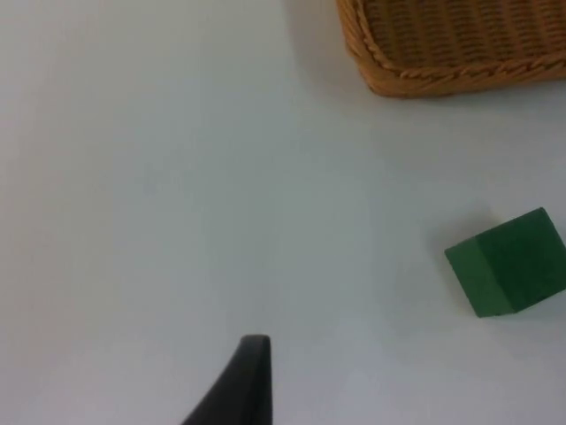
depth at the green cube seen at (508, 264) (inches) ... 12
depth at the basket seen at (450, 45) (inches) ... 15
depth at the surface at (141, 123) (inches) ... 14
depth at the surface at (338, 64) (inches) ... 15
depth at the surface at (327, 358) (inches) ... 13
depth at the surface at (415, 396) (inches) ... 13
